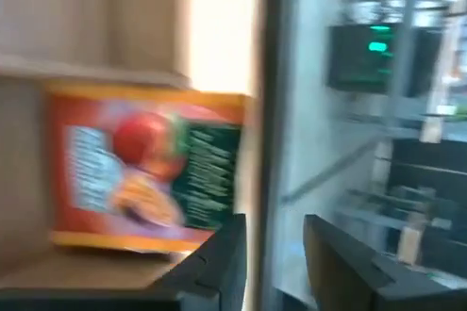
The axial distance from the jaws to the boxed sachet at (146, 170) is 2.1 centimetres.
Taken left-right from the claw, the boxed sachet at (146, 170) is located 5.1 centimetres to the left.
Relative to where the jaws point in the wrist view, the boxed sachet at (146, 170) is 1.2 centimetres up.
